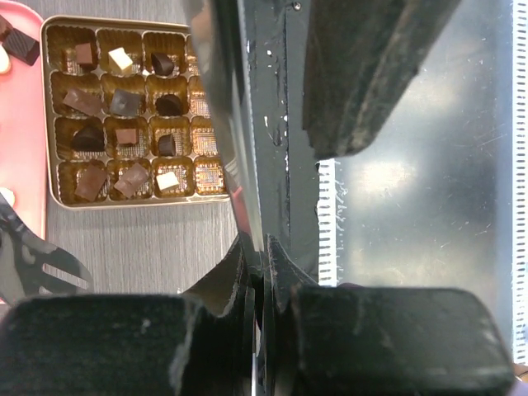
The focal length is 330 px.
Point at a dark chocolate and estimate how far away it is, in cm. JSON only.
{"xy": [22, 47], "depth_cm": 32.4}
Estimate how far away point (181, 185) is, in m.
0.363
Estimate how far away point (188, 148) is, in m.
0.378
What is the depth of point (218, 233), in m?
0.402
